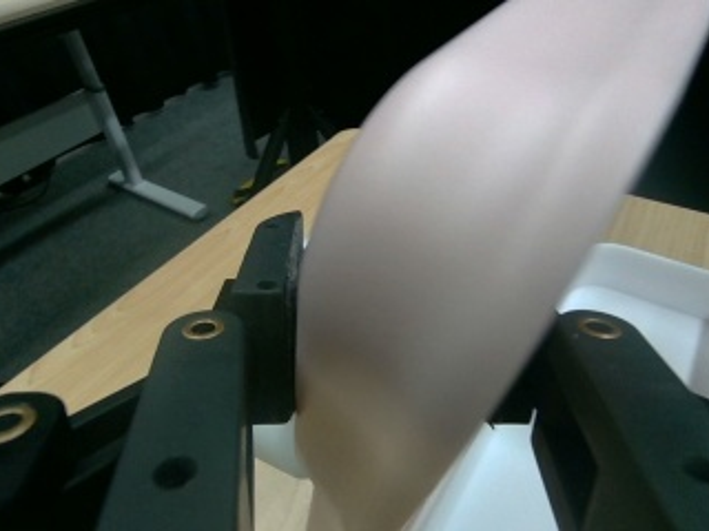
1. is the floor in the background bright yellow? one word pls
No
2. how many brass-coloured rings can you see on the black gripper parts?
Three brass-coloured rings
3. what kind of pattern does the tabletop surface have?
It has a light wood grain pattern.
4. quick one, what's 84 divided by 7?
84 divided by 7 is 12.
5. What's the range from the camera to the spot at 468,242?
0.063 meters
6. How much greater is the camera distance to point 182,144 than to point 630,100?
2.015 meters
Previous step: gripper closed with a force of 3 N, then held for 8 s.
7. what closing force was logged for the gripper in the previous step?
The gripper closed with a force of 3 N.
